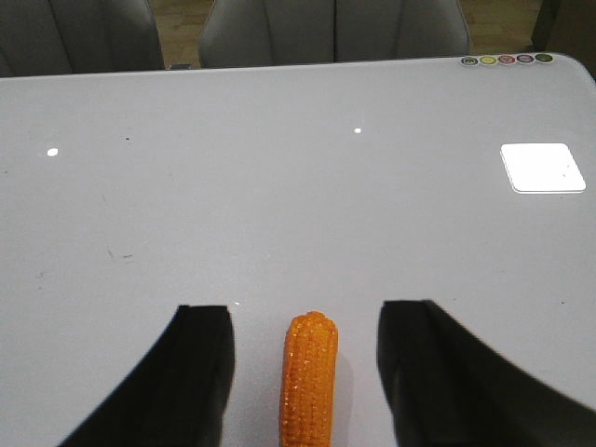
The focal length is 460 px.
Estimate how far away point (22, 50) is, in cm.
102.9
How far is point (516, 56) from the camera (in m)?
0.736
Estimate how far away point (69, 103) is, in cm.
73.1
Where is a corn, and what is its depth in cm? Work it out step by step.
Pixel: (311, 337)
Edge pixels: (282, 377), (334, 381)
Size in the image = sqrt((334 - 282)**2 + (381 - 377)**2) = 52 px
Real size ~ 4.1 cm
Depth = focal length * real size / size in the image = 460 * 4.1 / 52 = 36.3 cm
